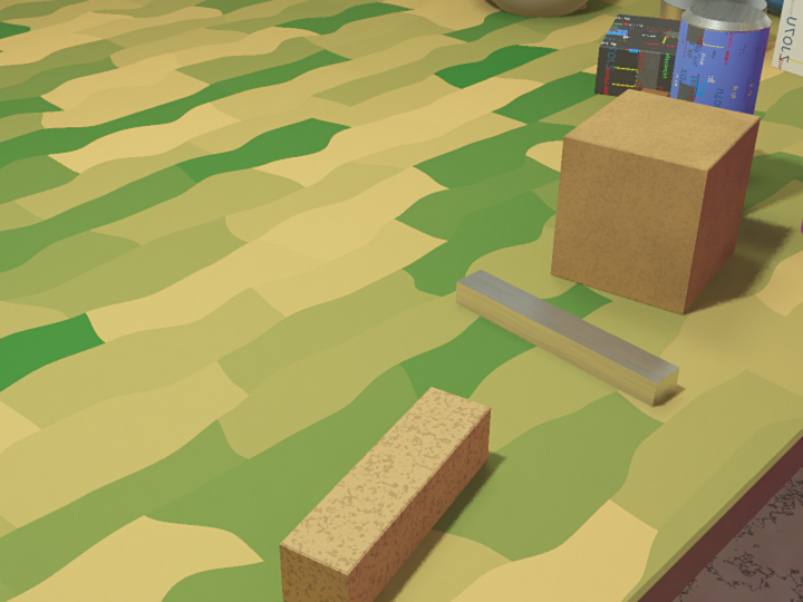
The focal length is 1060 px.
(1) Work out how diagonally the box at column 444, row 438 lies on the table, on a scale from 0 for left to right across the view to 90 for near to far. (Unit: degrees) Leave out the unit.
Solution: 60
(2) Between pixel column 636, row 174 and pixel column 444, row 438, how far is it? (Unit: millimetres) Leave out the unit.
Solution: 209
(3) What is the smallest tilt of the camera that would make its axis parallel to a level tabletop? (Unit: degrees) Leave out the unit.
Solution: 31
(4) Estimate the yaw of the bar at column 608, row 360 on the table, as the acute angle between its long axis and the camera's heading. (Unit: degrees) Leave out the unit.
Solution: 44
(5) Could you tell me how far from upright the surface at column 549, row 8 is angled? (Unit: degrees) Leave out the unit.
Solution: 42
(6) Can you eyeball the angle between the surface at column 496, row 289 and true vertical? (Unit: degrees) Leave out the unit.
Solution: 90
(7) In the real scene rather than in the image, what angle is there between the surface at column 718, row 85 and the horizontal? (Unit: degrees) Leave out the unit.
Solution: 90
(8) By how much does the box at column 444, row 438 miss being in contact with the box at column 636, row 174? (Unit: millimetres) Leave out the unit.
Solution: 172
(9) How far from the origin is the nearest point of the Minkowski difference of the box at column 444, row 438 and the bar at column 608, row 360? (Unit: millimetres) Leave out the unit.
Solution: 90
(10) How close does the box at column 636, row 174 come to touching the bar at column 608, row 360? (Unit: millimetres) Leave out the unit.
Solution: 45
